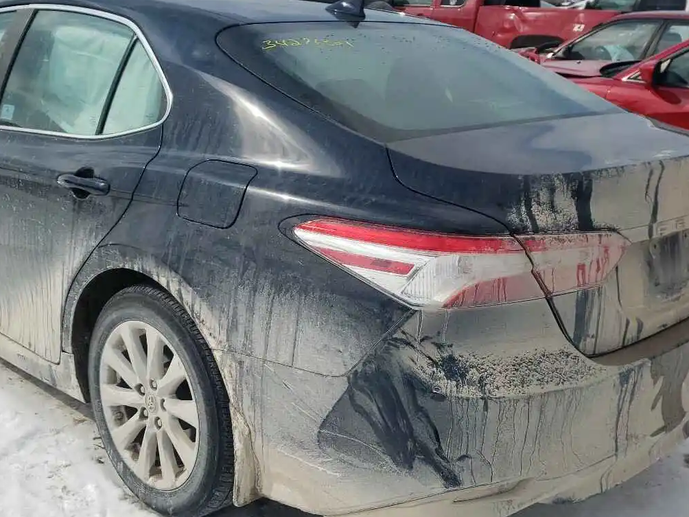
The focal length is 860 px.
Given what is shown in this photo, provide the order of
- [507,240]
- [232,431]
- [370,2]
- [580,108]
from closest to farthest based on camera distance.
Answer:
1. [507,240]
2. [232,431]
3. [580,108]
4. [370,2]

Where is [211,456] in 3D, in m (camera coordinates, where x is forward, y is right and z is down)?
(2.44, -0.38, 0.56)

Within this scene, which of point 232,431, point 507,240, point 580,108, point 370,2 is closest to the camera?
point 507,240

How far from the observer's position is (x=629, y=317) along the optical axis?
2.29 m

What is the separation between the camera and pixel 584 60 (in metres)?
8.22

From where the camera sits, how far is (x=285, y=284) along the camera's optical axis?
7.11 ft

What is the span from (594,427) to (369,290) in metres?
0.68

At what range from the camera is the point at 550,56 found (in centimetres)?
865

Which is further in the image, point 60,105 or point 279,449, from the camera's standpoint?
point 60,105

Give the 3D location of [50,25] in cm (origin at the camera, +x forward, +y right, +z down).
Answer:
(317, -110, -87)

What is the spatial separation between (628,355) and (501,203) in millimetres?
576

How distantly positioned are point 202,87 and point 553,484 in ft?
4.82

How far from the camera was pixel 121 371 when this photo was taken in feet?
8.89

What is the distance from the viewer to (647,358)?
2.31m

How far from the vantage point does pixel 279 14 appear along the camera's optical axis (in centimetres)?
293

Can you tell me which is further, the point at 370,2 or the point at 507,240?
the point at 370,2

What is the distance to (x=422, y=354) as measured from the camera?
1989 millimetres

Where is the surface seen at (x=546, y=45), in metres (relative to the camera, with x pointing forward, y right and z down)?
(11.63, 2.66, -2.81)

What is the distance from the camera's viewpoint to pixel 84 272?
2.76 meters

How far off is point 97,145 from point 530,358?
5.14ft

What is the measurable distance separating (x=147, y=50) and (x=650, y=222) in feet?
5.26

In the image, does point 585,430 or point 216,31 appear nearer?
point 585,430

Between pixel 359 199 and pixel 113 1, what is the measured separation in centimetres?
145
